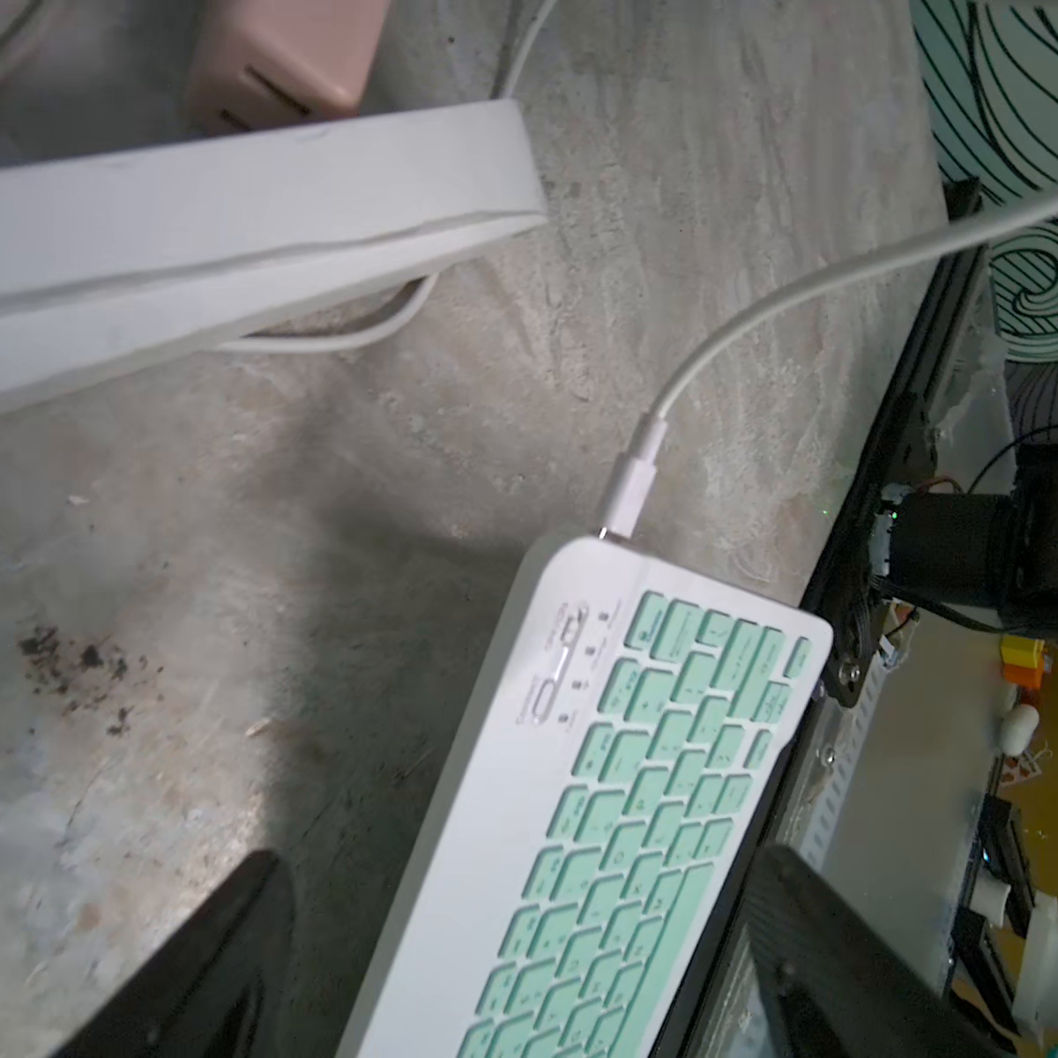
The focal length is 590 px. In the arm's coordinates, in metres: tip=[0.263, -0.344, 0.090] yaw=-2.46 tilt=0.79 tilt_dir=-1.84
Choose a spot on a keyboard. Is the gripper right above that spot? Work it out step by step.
Keyboard: pixel (649, 674)
Where the gripper would land: (327, 731)
Gap right in the picture ~ 0.054 m
Gap up in the picture ~ 0.018 m
Picture right, in the arm's axes = (cos(yaw), sin(yaw)) = (cos(-2.46), sin(-2.46)) = (-0.777, -0.630)
Picture up, in the arm's axes = (-sin(yaw), cos(yaw)) = (0.630, -0.777)
Move = gap right * picture right + gap up * picture up = 0.054 * (-0.777, -0.630) + 0.018 * (0.630, -0.777) = (-0.031, -0.048) m
New position = tip + move = (0.263, -0.344) + (-0.031, -0.048) = (0.232, -0.392) m
Length of the move = sqrt((-0.031)**2 + (-0.048)**2) = 0.057 m
Lined up (within 0.02 m)? 0.057 >= 0.02, so no
